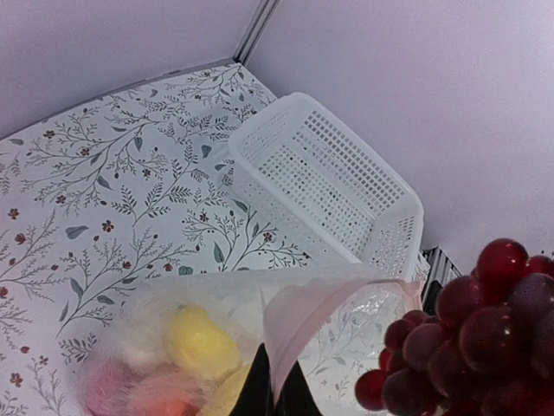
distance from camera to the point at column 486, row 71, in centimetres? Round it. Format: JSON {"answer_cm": 44}
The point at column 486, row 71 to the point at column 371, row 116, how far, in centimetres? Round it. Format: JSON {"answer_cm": 28}
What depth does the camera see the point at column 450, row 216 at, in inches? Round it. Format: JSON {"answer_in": 25}
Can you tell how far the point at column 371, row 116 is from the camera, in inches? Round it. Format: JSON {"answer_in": 25}
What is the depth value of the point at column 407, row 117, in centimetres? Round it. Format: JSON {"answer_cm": 59}
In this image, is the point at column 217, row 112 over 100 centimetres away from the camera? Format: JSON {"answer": false}
